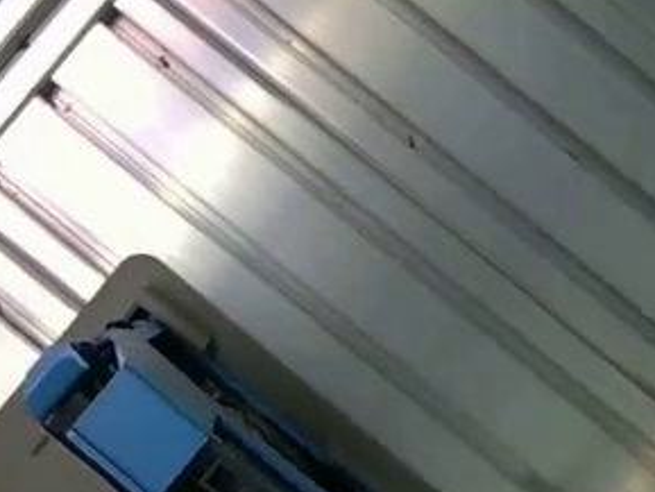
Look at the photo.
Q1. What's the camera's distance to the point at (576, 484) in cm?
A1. 37.2

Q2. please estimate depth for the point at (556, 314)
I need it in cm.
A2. 37.6

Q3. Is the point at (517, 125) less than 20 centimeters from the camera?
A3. No

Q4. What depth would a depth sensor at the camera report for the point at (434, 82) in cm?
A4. 37.3

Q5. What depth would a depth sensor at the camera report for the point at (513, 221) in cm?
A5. 37.5

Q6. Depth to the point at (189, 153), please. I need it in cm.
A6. 36.5

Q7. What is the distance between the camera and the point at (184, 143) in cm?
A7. 36.5

